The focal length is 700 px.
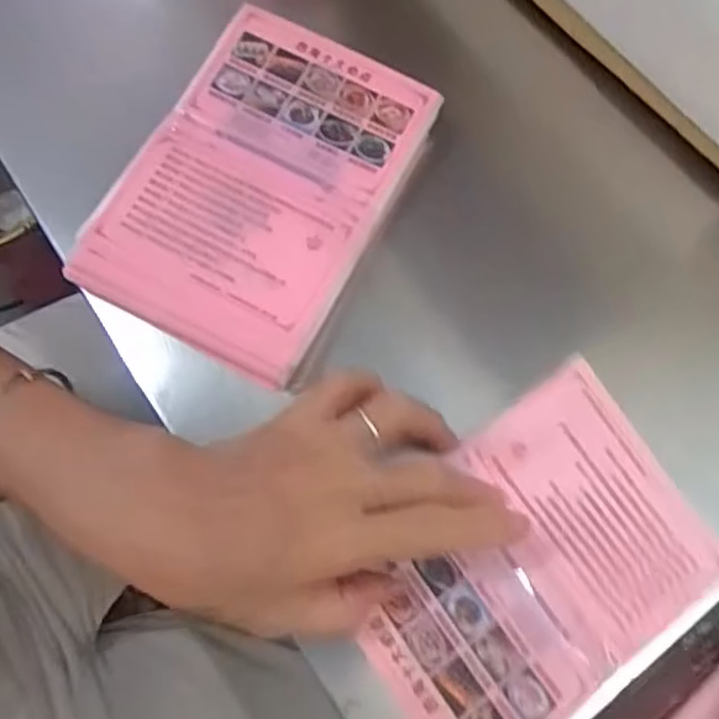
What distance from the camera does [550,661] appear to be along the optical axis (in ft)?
1.03

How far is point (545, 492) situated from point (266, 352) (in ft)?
0.48

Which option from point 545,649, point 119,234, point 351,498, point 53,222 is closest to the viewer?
point 351,498

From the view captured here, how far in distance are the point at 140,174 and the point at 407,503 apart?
213 mm

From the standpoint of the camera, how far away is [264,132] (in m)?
0.37

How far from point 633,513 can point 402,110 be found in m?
0.23

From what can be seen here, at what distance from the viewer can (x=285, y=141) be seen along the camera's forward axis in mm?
369

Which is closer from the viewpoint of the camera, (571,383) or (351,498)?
(351,498)

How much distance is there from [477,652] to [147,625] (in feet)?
0.98

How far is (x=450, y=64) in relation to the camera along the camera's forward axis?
0.59m

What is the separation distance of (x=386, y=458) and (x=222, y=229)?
0.471 ft

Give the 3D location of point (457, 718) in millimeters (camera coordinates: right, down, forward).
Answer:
(42, 153, 308)

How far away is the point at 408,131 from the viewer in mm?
366

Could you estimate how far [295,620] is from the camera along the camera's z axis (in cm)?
28.5

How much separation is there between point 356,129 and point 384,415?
16.1 centimetres

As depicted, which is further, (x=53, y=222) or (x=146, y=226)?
(x=53, y=222)

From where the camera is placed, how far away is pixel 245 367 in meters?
0.34

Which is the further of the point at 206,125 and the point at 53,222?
the point at 53,222

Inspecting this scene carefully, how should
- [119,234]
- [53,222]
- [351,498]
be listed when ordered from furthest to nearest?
1. [53,222]
2. [119,234]
3. [351,498]

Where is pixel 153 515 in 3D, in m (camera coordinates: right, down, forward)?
(-0.078, 0.059, 0.275)

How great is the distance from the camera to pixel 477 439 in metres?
0.34

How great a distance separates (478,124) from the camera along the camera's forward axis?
1.993 feet

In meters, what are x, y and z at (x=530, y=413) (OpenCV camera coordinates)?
(0.081, 0.025, 0.334)
